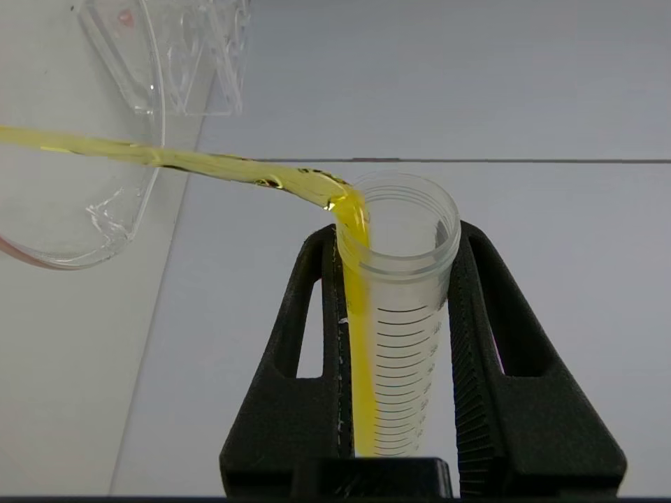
Input: How far away does the yellow stream @ x=117, y=150 sit from the point where this was shot, in inches?
Output: 12.2
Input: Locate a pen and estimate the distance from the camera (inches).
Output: No pen in this image.
Input: how far is it the spot at x=565, y=310 to the spot at x=135, y=270
Use inches.
Output: 12.7
Input: distance the spot at x=650, y=304 and the spot at x=580, y=181
Use inches.
Output: 4.6
